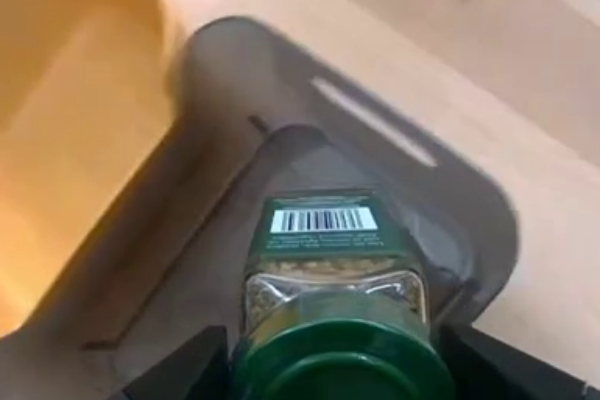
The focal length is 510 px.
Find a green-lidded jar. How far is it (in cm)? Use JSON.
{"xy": [334, 344], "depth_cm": 8.8}
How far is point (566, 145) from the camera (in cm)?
22.2
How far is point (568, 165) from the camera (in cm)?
22.1
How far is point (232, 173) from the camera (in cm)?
26.9
